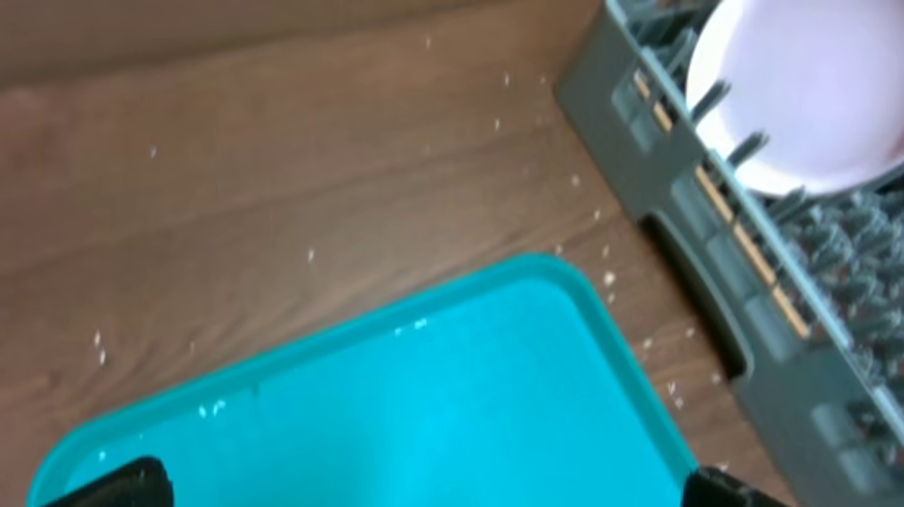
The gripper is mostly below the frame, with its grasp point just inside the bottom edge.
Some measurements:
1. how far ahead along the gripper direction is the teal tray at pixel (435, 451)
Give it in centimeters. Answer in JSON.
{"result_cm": 22.1}
